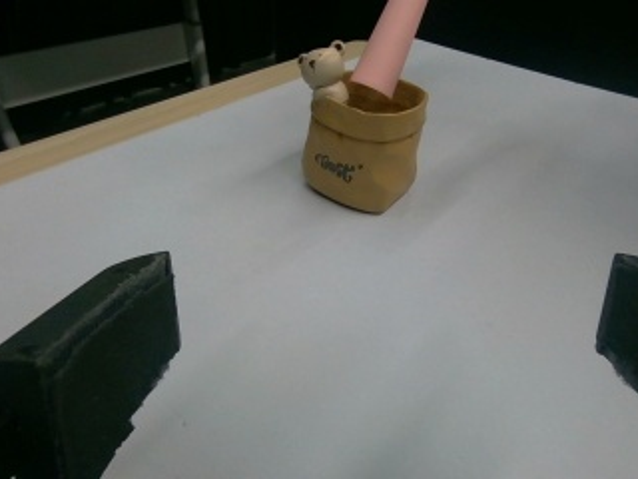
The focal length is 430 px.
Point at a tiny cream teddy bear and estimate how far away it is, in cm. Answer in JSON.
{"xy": [321, 62], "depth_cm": 26.9}
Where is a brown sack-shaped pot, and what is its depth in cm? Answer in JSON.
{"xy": [361, 144], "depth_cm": 27.9}
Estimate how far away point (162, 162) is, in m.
0.351
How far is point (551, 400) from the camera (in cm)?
21.2
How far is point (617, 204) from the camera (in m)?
0.349
